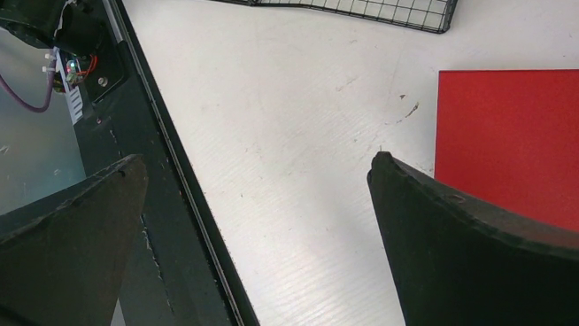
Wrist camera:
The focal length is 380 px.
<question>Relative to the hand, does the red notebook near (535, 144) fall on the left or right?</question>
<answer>Right, judging by the image.</answer>
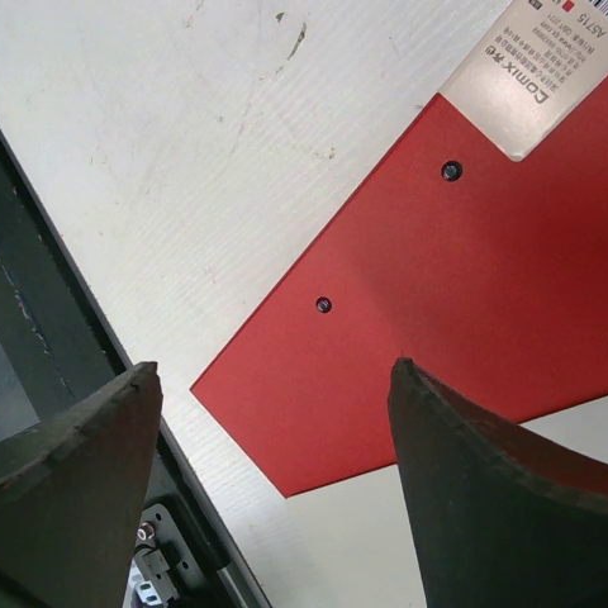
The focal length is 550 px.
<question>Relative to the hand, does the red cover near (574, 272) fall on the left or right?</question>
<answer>Right, judging by the image.</answer>
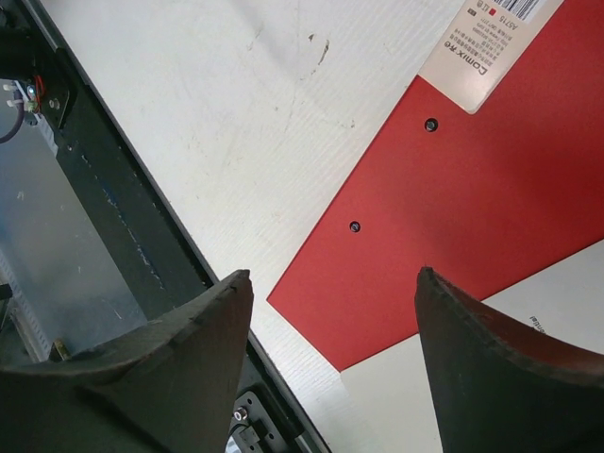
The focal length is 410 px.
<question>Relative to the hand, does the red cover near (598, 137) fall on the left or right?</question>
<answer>Right, judging by the image.</answer>
